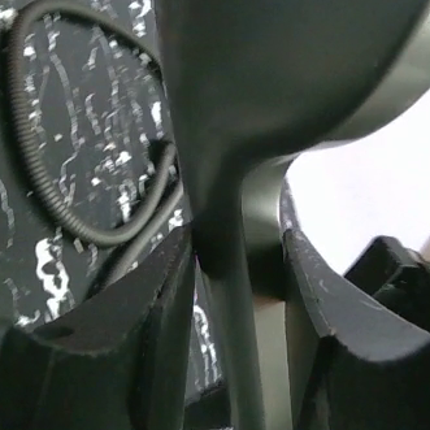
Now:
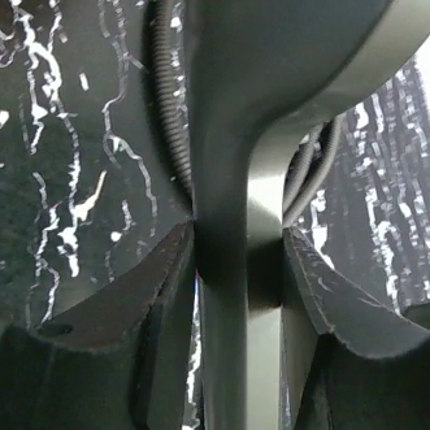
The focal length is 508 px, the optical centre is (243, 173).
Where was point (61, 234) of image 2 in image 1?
out of view
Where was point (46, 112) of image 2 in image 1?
out of view
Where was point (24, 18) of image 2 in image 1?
out of view
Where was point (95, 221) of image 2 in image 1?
out of view
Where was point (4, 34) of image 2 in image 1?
out of view
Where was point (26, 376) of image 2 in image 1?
on the gripper
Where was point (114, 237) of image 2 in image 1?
out of view
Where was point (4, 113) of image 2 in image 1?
out of view
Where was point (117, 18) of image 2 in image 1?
out of view
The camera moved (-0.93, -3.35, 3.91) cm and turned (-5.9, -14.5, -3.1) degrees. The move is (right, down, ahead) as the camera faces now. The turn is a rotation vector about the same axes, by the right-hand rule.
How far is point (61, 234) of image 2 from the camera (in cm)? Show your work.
In image 1: out of view, so can't triangulate
Estimated depth ~ 27.2 cm
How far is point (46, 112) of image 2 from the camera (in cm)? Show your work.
In image 1: out of view, so can't triangulate
Estimated depth ~ 28.1 cm
